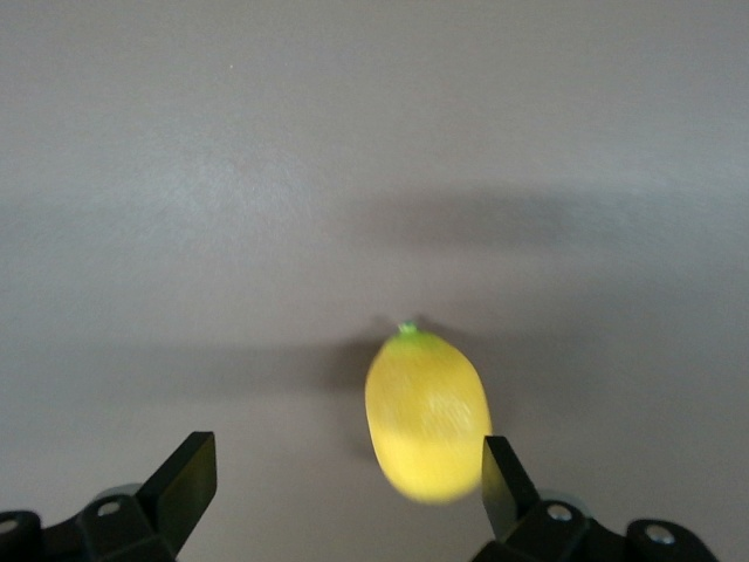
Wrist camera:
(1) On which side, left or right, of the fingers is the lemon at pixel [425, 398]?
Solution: right
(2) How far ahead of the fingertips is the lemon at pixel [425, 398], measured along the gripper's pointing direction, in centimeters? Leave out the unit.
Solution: 5
